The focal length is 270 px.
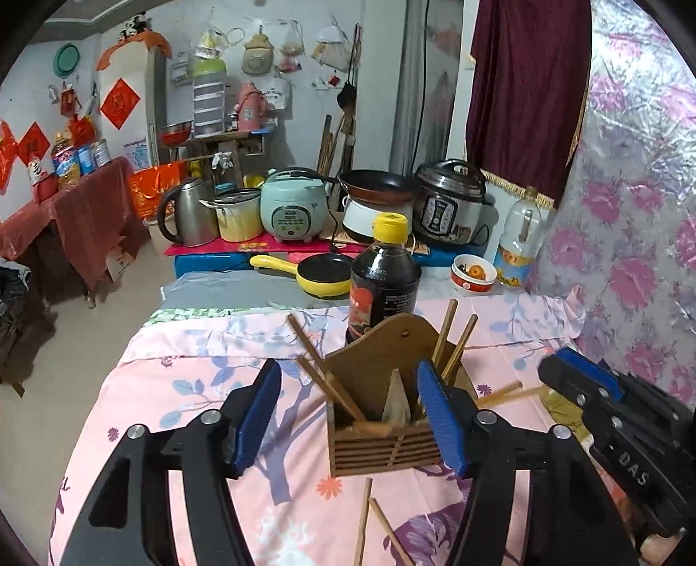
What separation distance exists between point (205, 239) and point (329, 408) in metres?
0.816

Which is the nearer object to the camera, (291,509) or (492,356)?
(291,509)

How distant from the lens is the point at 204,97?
137.9cm

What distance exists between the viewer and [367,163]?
6.798ft

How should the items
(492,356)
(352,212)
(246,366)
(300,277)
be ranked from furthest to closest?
(352,212)
(300,277)
(492,356)
(246,366)

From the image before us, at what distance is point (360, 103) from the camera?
1762mm

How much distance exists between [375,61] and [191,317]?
6.837 ft

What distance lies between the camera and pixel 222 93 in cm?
142.5

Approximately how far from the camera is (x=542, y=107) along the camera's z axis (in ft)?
1.675

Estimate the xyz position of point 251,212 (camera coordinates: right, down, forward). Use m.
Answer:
(-0.304, -0.225, 0.807)

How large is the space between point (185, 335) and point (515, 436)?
21.01 inches

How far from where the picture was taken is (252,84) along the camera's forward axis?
1.449 meters

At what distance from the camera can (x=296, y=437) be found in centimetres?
31.3

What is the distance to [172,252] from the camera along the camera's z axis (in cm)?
79.0

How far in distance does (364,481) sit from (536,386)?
0.345 metres

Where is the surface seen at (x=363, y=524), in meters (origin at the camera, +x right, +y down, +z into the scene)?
(0.017, 0.266, 0.214)

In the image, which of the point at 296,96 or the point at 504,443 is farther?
the point at 296,96

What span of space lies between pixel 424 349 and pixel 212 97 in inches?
80.70

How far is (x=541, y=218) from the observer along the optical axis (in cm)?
59.1

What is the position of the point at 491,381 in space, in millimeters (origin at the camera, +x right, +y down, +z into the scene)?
(245, 166, 398)

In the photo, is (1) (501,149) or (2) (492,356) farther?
(1) (501,149)

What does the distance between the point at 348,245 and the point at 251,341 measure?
0.488 meters

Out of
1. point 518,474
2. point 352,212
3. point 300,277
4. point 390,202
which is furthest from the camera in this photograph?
point 352,212
